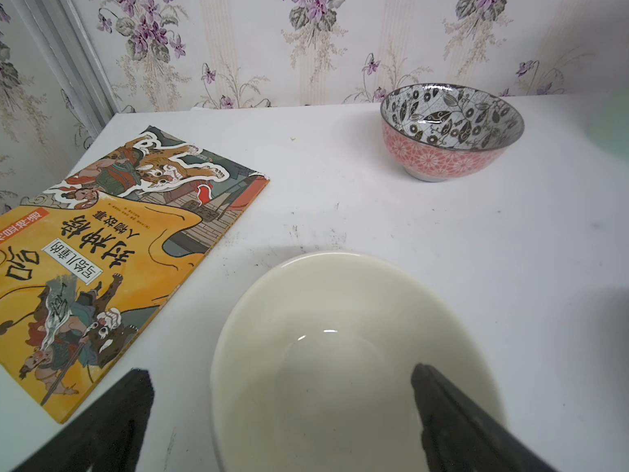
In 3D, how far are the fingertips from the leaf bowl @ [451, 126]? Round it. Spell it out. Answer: Thirty-one centimetres.
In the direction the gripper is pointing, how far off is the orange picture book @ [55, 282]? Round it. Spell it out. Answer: Ten centimetres.
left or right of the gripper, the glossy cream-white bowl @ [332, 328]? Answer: Right.
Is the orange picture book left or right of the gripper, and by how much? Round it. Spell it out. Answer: Seventeen centimetres to the left.
